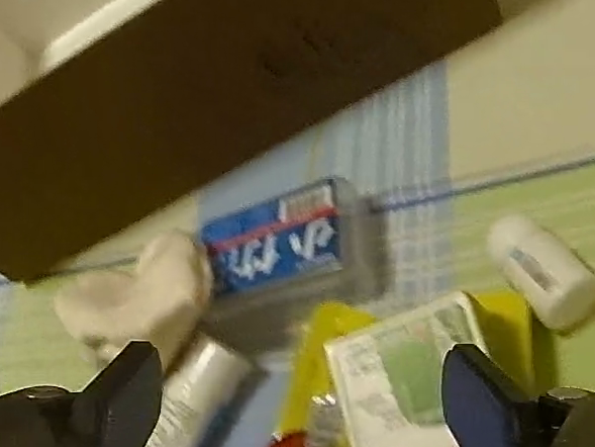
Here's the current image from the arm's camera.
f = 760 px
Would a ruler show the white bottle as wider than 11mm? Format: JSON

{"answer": true}

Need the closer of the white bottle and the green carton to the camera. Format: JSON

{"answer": "green carton"}

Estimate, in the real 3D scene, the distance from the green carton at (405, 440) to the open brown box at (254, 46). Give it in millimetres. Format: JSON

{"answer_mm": 203}

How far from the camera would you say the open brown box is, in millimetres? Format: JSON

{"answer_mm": 363}

